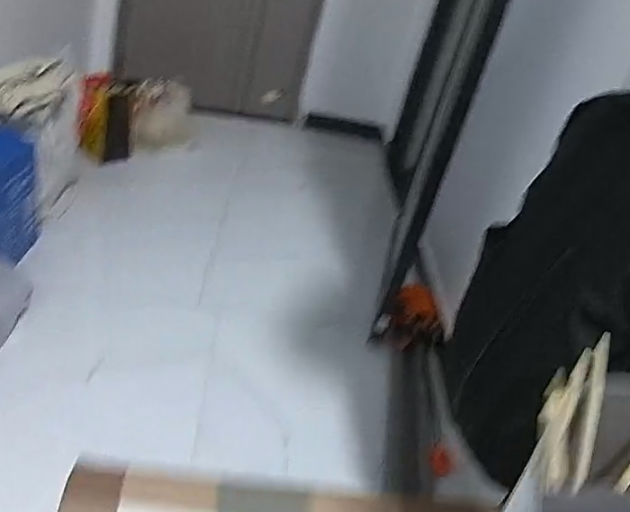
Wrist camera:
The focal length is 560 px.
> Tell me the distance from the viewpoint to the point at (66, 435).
Roughly 825 mm from the viewpoint.
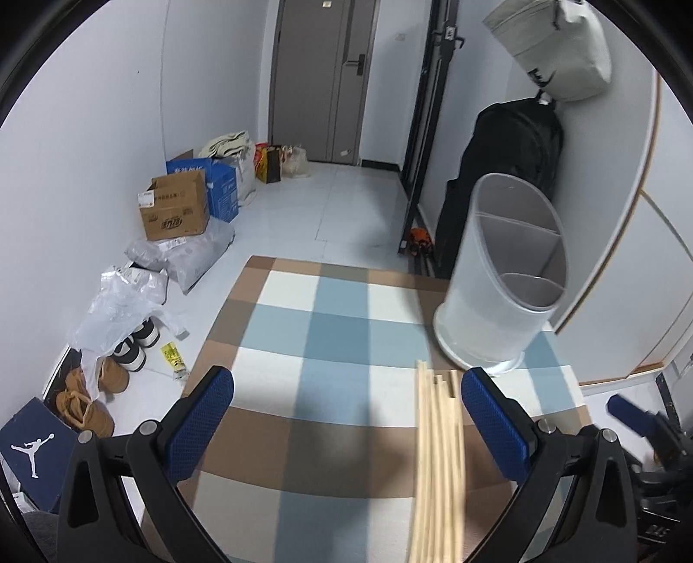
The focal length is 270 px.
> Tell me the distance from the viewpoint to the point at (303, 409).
Roughly 205 mm from the viewpoint.
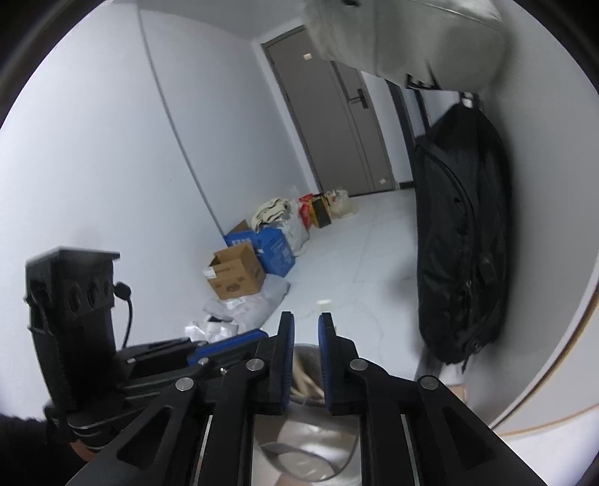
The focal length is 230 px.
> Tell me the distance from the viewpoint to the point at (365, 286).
Roughly 1130 mm from the viewpoint.
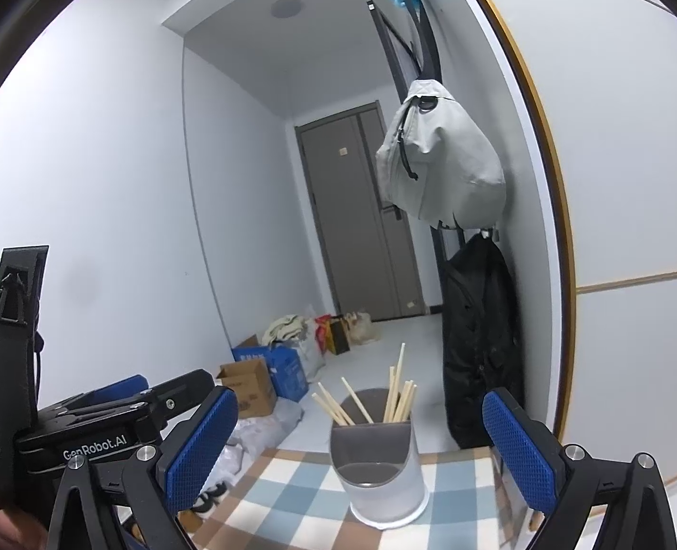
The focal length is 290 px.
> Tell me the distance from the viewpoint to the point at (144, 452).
Roughly 64 mm from the viewpoint.
